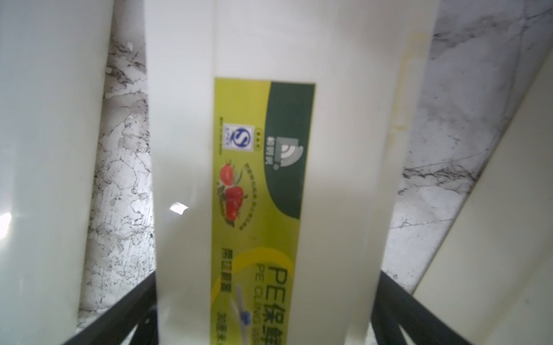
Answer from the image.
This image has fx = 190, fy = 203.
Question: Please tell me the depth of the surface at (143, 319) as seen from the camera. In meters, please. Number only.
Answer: 0.078

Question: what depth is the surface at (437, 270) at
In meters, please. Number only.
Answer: 0.170

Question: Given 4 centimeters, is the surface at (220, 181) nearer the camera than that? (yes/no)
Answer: no

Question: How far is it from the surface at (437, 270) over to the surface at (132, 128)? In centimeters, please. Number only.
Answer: 27.6

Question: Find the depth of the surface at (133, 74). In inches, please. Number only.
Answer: 5.4

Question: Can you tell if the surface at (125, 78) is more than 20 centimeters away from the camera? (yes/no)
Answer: no

